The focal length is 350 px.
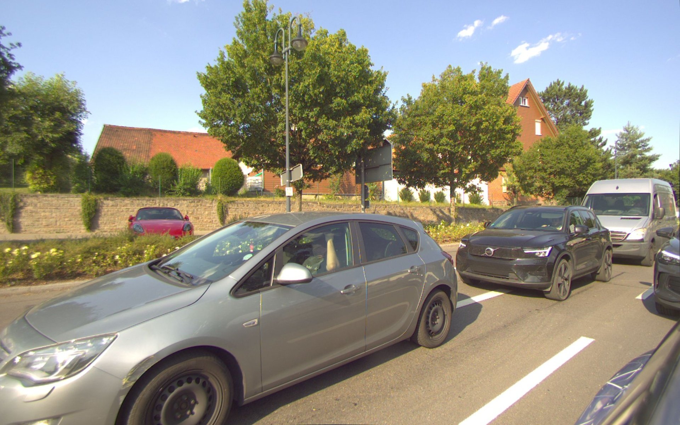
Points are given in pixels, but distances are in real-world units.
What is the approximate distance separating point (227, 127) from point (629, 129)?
165 feet

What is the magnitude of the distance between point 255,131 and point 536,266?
9.63 m

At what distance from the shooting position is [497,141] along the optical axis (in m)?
17.2

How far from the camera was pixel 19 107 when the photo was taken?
53.5ft

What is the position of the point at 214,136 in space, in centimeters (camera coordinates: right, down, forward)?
(-485, -277, 1407)

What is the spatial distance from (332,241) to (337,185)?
2369 centimetres

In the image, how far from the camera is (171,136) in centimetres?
4133

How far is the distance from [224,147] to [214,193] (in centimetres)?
983

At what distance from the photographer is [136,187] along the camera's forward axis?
817 inches

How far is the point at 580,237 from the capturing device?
6531 millimetres

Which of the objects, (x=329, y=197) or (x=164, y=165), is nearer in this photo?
(x=164, y=165)

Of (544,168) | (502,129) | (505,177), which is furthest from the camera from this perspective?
(505,177)

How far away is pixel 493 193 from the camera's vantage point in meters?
34.4

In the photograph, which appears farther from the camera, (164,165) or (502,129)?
(164,165)

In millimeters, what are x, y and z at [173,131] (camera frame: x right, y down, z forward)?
(-19376, -8871, 42094)

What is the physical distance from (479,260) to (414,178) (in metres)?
13.2

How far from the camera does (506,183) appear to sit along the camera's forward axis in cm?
3273

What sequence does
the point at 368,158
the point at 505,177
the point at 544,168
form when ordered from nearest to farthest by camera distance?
the point at 368,158 < the point at 544,168 < the point at 505,177

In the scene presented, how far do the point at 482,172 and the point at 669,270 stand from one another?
53.7ft

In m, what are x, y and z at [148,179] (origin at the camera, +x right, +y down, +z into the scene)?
(-11.24, -1.67, 21.11)

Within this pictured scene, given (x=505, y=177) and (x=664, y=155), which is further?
(x=664, y=155)

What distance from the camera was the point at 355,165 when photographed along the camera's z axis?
1542cm

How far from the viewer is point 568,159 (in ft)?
75.0
